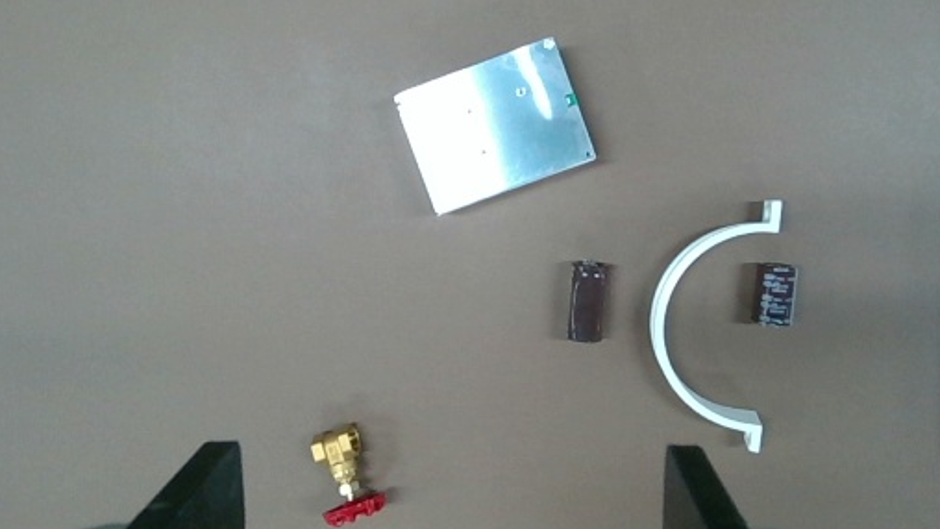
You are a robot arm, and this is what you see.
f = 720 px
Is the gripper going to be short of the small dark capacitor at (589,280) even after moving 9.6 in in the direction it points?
yes
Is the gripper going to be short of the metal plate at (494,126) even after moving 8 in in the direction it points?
yes
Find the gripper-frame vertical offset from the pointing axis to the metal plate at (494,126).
3.7 in up
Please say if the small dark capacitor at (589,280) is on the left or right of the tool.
Right!
